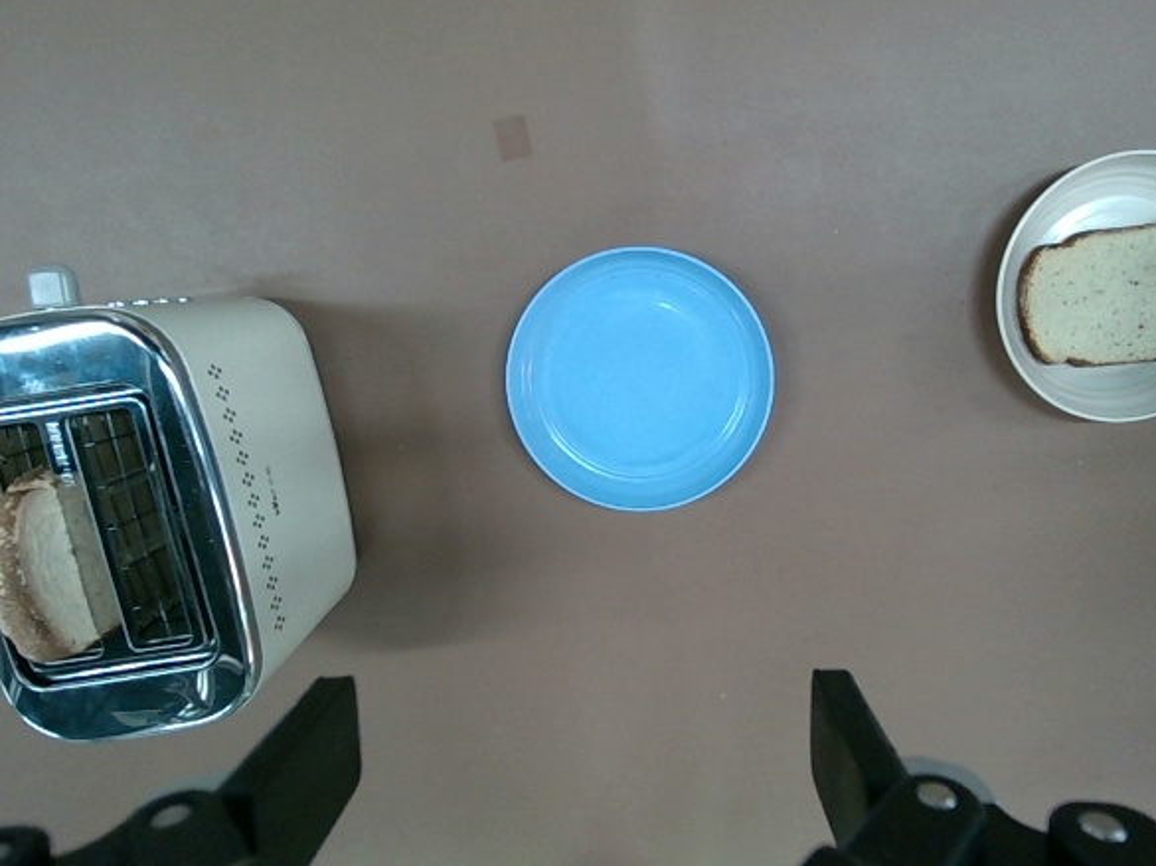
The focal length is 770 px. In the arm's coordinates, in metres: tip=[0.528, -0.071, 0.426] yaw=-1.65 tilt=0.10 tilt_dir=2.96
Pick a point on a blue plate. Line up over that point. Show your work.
Blue plate: pixel (639, 372)
Going straight down, the gripper lands at: (630, 378)
Gap right in the picture ≈ 0.007 m
Gap up in the picture ≈ 0.004 m
Picture right, in the arm's axes = (cos(yaw), sin(yaw)) = (cos(-1.65), sin(-1.65)) = (-0.079, -0.997)
Picture up, in the arm's axes = (-sin(yaw), cos(yaw)) = (0.997, -0.079)
Move = gap right * picture right + gap up * picture up = 0.007 * (-0.079, -0.997) + 0.004 * (0.997, -0.079) = (0.003, -0.007) m
New position = tip + move = (0.528, -0.071) + (0.003, -0.007) = (0.531, -0.078) m
Distance to move = sqrt(0.003^2 + (-0.007)^2) = 0.008 m
Lined up before the move (within 0.02 m)? 0.008 < 0.02, so yes
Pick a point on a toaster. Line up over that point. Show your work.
Toaster: pixel (172, 412)
Going straight down, the gripper lands at: (630, 378)
Gap right in the picture ≈ -0.246 m
Gap up in the picture ≈ 0.012 m (measured parallel to the ground, though from here the point appears below the landing spot)
Picture right, in the arm's axes = (cos(yaw), sin(yaw)) = (cos(-1.65), sin(-1.65)) = (-0.079, -0.997)
Picture up, in the arm's axes = (-sin(yaw), cos(yaw)) = (0.997, -0.079)
Move = gap right * picture right + gap up * picture up = -0.246 * (-0.079, -0.997) + 0.012 * (0.997, -0.079) = (0.031, 0.244) m
New position = tip + move = (0.528, -0.071) + (0.031, 0.244) = (0.559, 0.173) m
Distance to move = sqrt(0.031^2 + 0.244^2) = 0.246 m
Lined up before the move (within 0.02 m)? 0.246 >= 0.02, so no
